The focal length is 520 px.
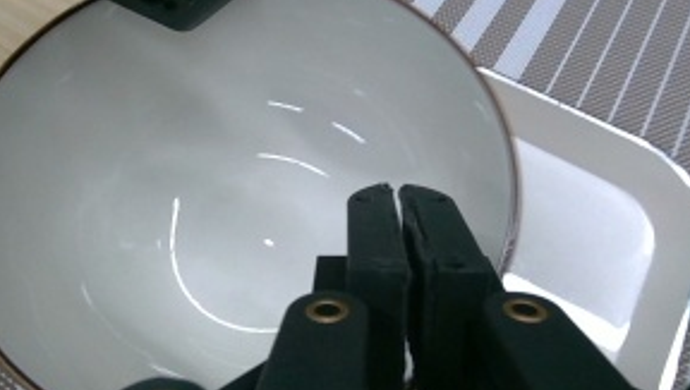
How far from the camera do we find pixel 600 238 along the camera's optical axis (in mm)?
172

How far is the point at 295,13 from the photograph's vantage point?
0.121 metres

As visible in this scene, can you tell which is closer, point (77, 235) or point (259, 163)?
point (77, 235)

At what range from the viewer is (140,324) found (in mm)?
131

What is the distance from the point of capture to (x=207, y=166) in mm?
148

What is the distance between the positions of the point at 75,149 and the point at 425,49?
8.7 cm

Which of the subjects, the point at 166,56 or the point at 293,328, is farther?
the point at 166,56

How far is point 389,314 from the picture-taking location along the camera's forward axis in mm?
73

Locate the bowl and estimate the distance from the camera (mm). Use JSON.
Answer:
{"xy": [180, 204], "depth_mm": 147}

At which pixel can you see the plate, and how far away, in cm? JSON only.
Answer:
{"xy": [609, 218], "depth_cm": 17.5}

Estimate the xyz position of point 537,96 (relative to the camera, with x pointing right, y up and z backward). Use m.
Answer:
(0.066, 0.034, -0.177)

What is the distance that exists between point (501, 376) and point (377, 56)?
0.084m

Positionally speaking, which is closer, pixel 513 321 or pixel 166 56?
pixel 513 321

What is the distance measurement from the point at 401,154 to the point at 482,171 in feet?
0.110

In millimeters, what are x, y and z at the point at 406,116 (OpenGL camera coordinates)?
(15, 20, -130)

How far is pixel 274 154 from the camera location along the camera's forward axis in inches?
5.90

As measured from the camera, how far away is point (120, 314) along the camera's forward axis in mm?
130

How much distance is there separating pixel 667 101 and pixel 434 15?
9.9 centimetres

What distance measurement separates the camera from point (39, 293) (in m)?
0.115
